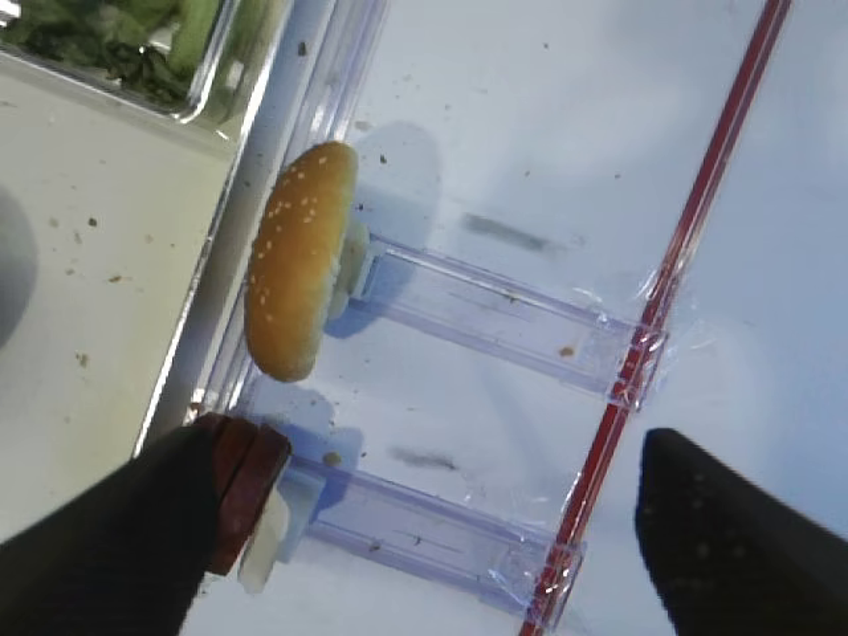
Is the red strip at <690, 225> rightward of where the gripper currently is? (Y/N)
Y
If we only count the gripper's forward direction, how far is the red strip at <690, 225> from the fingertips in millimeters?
182 millimetres
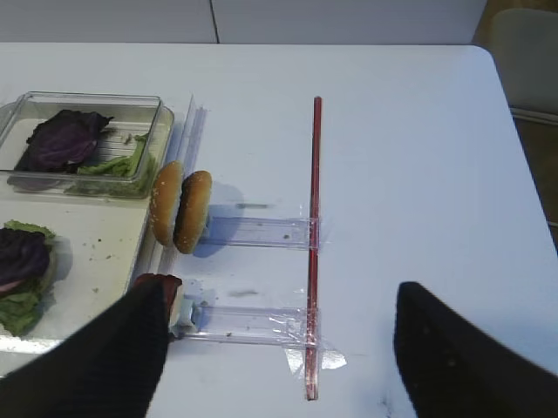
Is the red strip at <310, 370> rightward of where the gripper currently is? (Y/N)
Y
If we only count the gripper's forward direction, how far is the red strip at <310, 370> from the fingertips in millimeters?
226 millimetres
